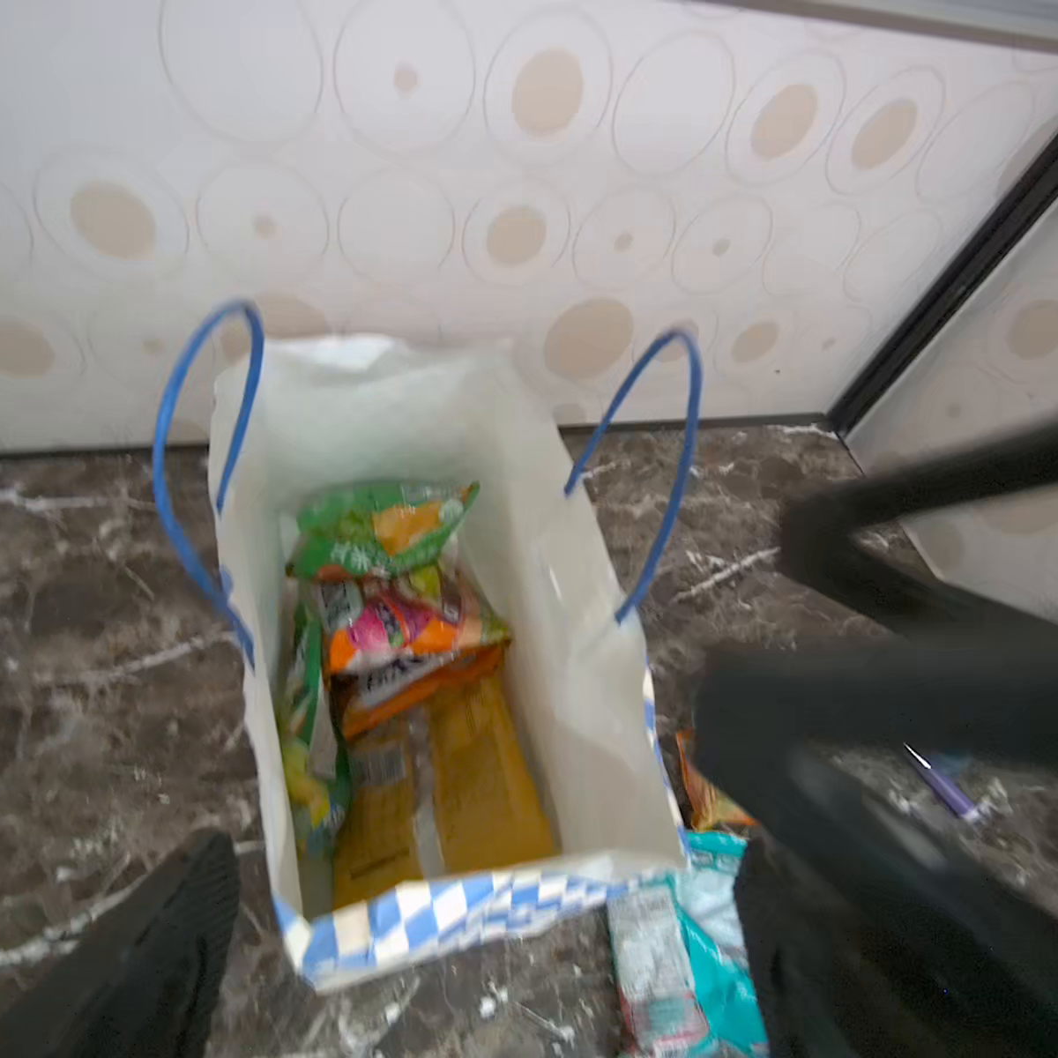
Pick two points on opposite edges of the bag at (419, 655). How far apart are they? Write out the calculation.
Actual size ≈ 29.2 cm
Endpoints: (408, 965), (430, 352)
Size in pixels = √((430 - 408)² + (965 - 352)²) = 613 px
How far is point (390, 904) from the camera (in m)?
0.196
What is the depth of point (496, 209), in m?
0.530
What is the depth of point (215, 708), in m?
0.476
